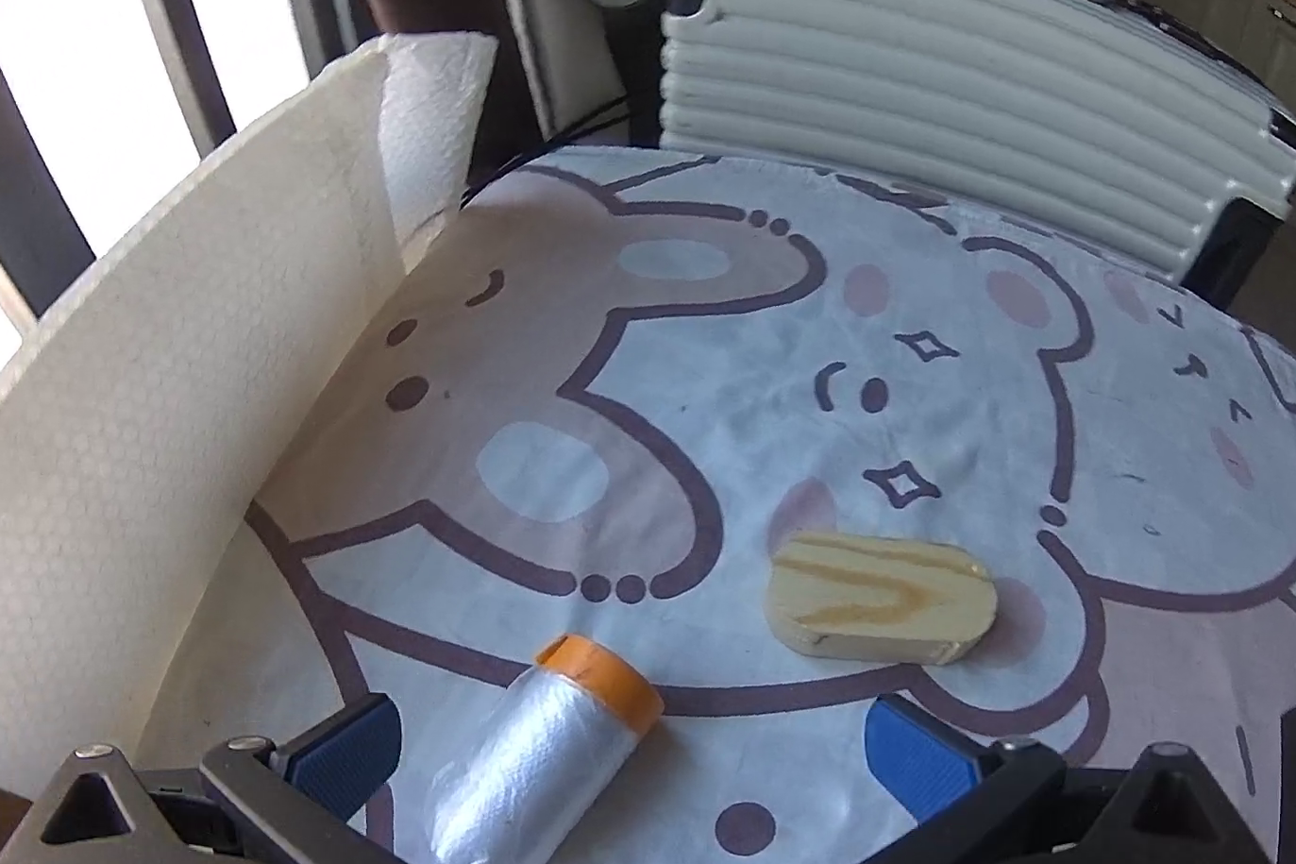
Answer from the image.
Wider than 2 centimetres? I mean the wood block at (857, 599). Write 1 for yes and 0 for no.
1
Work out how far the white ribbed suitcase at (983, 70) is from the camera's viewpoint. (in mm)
Roughly 338 millimetres from the viewpoint.
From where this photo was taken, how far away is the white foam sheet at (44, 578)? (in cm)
Around 19.8 centimetres.
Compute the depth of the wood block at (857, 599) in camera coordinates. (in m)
About 0.260 metres from the camera.
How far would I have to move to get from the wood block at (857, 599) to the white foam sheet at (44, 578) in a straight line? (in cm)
Straight line: 31.3 centimetres.
